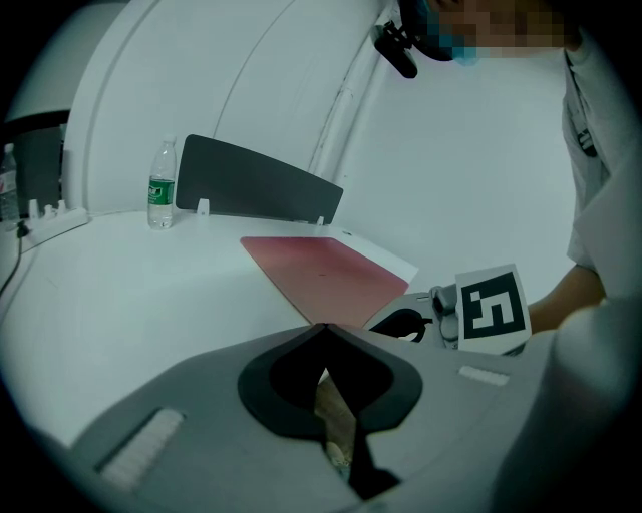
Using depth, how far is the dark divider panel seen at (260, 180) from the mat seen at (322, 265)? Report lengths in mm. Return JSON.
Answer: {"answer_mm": 408}
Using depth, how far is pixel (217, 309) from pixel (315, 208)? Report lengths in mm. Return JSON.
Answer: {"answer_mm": 712}
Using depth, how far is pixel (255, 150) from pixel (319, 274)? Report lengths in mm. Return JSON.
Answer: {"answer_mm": 603}
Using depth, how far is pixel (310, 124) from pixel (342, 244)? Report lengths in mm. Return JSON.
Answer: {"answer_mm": 651}
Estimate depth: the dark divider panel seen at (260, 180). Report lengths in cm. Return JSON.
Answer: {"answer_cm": 52.4}
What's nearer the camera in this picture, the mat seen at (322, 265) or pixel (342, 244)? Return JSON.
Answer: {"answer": "mat seen at (322, 265)"}
